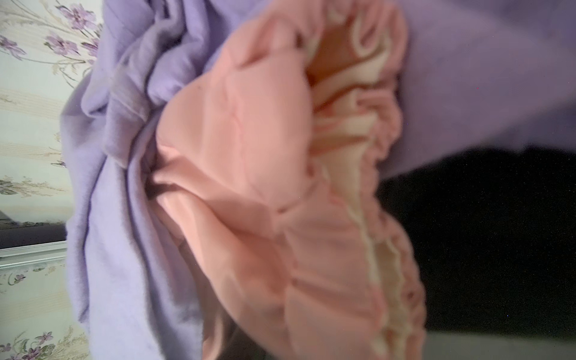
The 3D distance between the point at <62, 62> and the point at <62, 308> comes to 57.0 cm.
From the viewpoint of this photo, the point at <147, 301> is 10.2 cm away.
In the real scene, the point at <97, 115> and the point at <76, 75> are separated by 19.2 cm, point to point.
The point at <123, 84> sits 8.3 cm from the camera.
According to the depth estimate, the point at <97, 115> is 11.0 cm from the camera.
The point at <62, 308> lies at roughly 47.9 cm from the camera.
